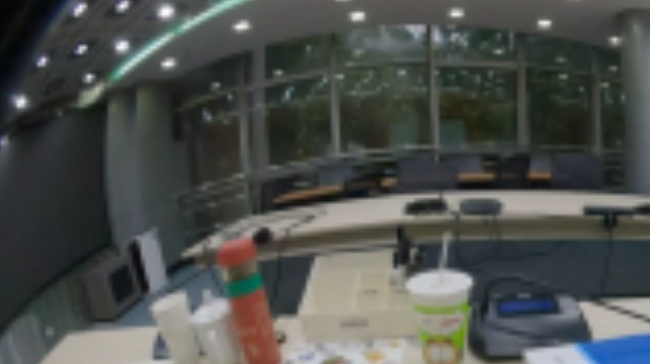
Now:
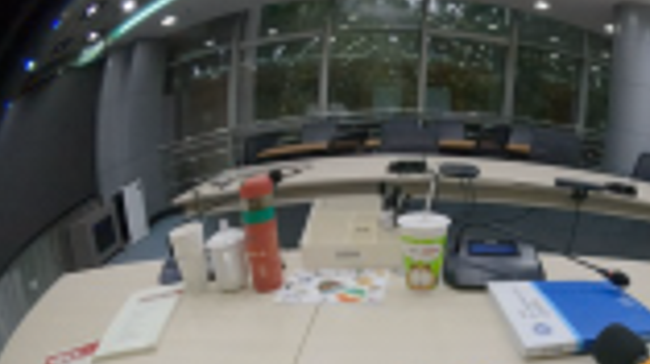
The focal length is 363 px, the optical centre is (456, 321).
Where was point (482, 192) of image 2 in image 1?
[507, 228]
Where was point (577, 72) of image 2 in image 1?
[588, 91]
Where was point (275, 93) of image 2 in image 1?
[290, 135]
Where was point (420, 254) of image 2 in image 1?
[437, 326]
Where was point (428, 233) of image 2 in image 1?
[445, 300]
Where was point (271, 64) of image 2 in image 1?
[281, 106]
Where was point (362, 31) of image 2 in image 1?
[369, 67]
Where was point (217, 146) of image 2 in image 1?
[236, 192]
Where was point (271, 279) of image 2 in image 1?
[265, 358]
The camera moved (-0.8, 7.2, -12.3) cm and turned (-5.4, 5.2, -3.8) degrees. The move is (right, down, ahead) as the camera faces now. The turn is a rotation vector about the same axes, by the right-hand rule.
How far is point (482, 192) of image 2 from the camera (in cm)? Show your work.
Match in image 1: (507, 228)
Lens distortion: too large to triangulate
Depth by eye ≈ 173.5 cm
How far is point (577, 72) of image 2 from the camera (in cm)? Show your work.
Match in image 1: (588, 91)
Lens distortion: too large to triangulate
Depth by eye ≈ 458.2 cm
